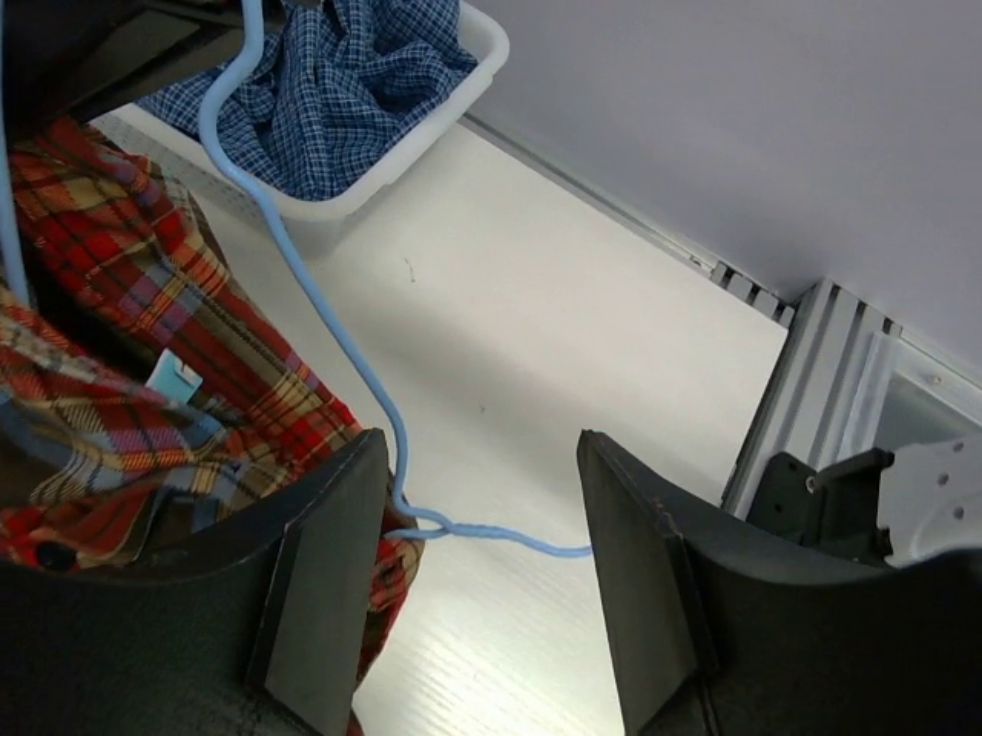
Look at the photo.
Between the red-orange-navy plaid shirt near column 94, row 443 and the white container near column 315, row 223, which lies closer to the gripper fingers? red-orange-navy plaid shirt
